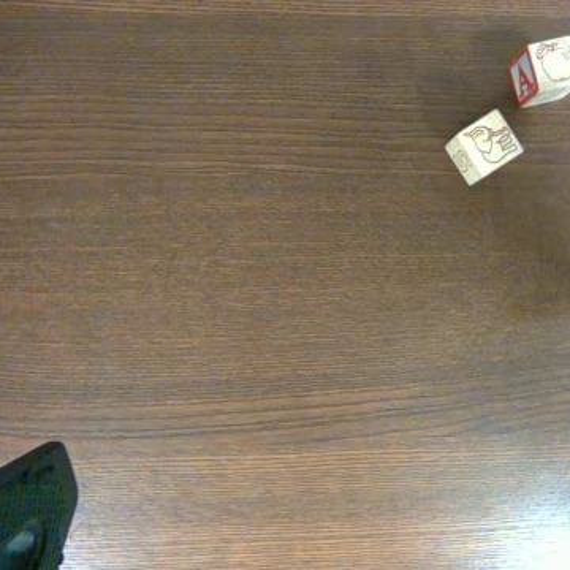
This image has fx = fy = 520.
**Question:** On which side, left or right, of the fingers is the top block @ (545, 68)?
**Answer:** Right

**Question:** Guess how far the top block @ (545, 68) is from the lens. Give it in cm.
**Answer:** Around 30.9 cm

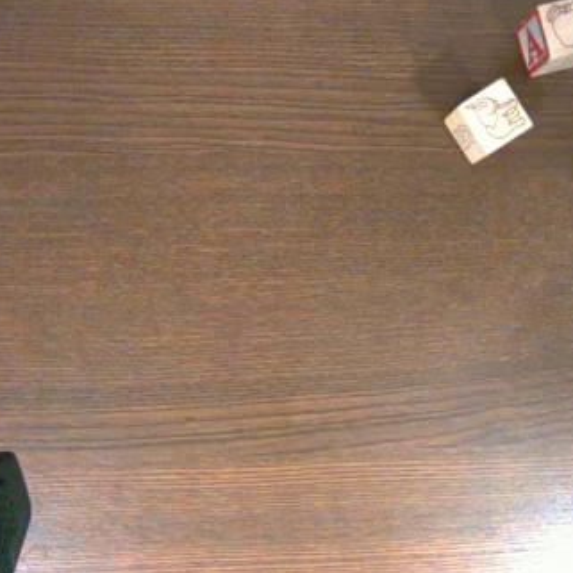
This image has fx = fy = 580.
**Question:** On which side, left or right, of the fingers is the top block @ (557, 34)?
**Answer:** Right

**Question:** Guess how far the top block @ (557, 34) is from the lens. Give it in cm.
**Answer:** Around 31.0 cm

